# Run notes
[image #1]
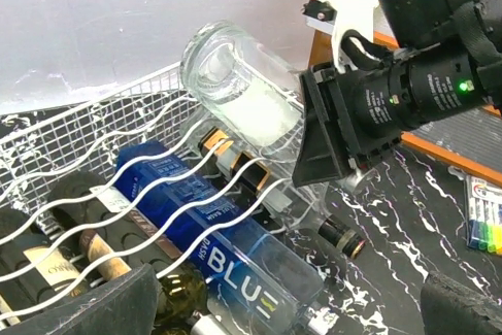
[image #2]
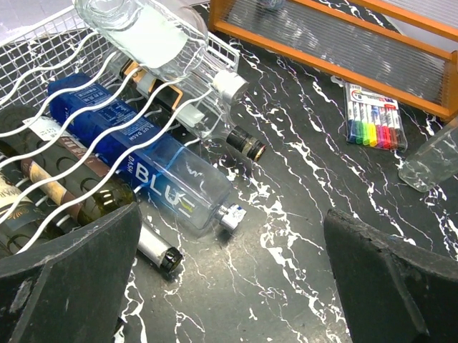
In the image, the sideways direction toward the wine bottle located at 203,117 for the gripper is left.
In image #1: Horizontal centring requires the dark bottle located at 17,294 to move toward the right.
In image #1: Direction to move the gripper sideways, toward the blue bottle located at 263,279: left.
